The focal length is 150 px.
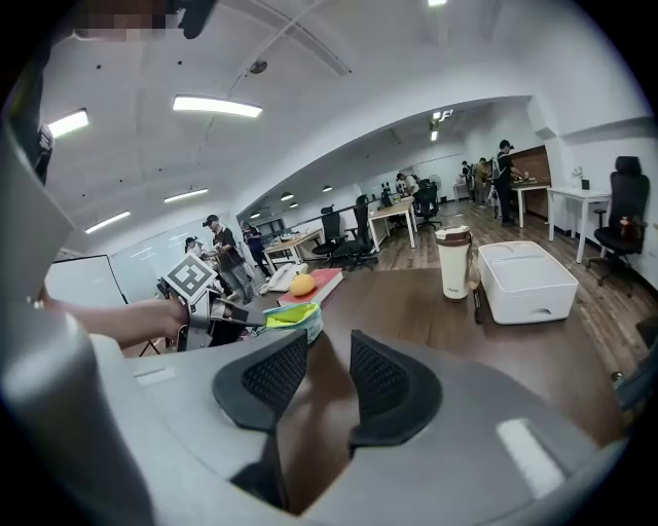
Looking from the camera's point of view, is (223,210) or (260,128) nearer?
(260,128)

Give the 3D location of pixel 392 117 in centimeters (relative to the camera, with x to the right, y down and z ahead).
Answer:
(99.9, -218.5, 184.0)

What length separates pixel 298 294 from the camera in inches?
22.80

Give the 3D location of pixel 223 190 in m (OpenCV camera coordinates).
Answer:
(-3.686, -2.315, 4.586)

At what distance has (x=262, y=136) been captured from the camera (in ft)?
9.551

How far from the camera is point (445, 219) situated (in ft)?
11.174

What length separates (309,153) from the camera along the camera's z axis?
2791 mm

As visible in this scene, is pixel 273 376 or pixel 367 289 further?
pixel 367 289

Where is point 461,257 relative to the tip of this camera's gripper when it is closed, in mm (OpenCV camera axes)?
(310, -51, 184)

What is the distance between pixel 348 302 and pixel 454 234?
38.4 cm

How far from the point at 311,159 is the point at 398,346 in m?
3.456

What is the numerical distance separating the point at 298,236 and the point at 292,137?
2148mm

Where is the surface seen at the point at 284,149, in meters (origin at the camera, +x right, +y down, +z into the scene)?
(-0.985, -2.379, 2.971)

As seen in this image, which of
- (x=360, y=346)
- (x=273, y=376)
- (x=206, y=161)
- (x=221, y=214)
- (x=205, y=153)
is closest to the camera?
(x=273, y=376)

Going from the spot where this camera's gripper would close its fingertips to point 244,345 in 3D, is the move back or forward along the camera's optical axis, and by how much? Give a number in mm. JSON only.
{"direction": "back", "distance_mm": 34}

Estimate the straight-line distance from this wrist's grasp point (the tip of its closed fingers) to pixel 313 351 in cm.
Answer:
32.3

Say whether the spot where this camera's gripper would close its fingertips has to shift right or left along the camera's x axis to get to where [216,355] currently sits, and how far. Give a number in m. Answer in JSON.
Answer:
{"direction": "left", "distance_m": 0.047}

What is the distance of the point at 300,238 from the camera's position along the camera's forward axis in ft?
9.654

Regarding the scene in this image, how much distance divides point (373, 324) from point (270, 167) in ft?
13.493

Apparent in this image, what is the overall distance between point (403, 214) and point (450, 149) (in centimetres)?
316.4

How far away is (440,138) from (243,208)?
6930 mm

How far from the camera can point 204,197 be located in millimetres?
4078

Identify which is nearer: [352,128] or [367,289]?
[367,289]

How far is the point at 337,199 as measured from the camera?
527.6 centimetres

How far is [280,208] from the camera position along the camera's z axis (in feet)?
18.324

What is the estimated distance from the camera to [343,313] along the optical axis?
0.476 m

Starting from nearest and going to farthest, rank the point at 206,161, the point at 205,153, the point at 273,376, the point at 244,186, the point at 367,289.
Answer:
1. the point at 273,376
2. the point at 367,289
3. the point at 205,153
4. the point at 206,161
5. the point at 244,186
